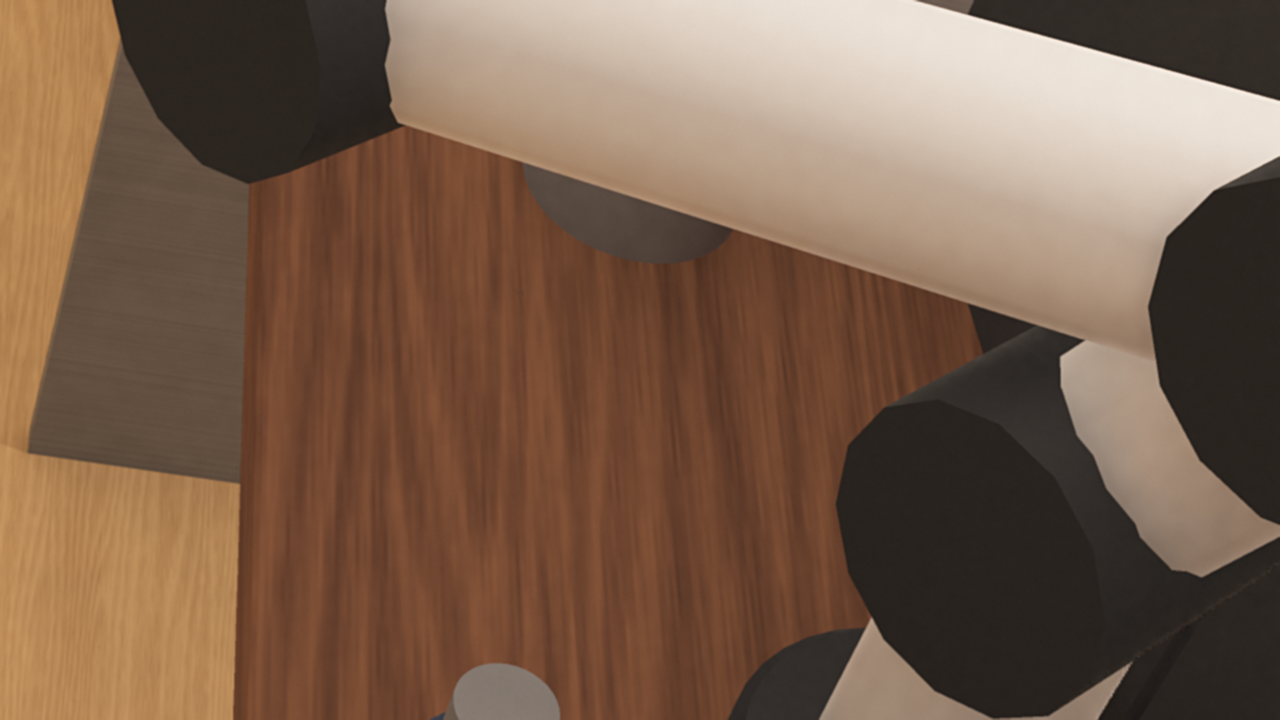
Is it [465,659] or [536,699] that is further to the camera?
[465,659]

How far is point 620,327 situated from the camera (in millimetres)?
1220

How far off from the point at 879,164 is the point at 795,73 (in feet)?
0.114

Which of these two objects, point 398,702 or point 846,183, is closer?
point 846,183

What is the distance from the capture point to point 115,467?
2.029 meters

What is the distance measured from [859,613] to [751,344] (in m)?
0.124

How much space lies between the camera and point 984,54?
893mm

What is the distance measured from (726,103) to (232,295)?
1.052 metres

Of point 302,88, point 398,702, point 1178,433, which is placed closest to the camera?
point 1178,433

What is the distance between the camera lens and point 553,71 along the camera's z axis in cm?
93.6

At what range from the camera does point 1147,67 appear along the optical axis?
35.23 inches

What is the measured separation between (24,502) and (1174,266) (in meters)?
1.247

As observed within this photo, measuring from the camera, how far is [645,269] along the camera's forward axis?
4.082 feet

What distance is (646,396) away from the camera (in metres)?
1.199

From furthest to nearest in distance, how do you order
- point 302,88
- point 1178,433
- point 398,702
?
point 398,702 → point 302,88 → point 1178,433

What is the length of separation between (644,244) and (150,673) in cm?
77.6

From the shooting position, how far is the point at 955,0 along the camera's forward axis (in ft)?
5.923

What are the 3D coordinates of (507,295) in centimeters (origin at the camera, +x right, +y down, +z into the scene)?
(-4.7, -2.3, 121.5)

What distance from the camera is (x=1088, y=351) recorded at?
930 mm

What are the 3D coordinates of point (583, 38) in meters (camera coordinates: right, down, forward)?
(-0.015, -0.088, 0.932)

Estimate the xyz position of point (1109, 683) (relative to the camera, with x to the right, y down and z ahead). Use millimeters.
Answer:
(136, 94, 990)

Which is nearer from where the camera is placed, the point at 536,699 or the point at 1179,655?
the point at 536,699

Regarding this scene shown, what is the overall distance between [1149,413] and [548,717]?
18.3 centimetres
